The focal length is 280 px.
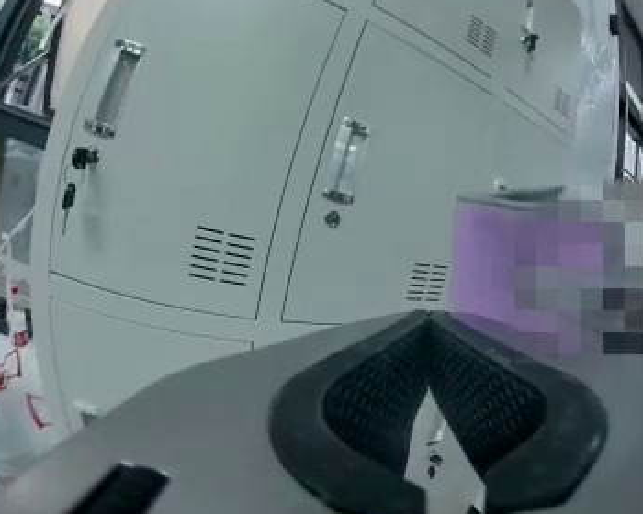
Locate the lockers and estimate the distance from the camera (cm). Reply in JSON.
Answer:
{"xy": [195, 156], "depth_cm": 30.7}

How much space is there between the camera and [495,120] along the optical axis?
372mm

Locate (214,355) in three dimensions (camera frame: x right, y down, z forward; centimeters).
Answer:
(-13.9, 12.6, 37.5)

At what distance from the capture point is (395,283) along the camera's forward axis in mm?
406

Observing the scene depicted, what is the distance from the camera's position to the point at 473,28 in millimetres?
315

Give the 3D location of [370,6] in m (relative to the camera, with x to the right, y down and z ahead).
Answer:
(0.042, -0.343, 0.283)

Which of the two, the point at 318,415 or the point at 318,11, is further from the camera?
the point at 318,11

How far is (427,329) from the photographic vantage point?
0.103 metres

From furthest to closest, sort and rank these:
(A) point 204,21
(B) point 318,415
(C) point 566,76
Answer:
(C) point 566,76, (A) point 204,21, (B) point 318,415

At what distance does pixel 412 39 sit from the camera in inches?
12.09

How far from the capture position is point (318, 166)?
0.338 m

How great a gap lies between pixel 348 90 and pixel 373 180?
0.411ft

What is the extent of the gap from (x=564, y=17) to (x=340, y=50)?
26.12 inches

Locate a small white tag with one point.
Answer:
(441, 467)

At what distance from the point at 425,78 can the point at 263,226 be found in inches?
12.18

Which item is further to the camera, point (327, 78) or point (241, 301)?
point (241, 301)

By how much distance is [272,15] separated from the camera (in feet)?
0.886

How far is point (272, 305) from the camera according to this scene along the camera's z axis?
0.374m

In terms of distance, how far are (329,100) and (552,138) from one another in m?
0.497
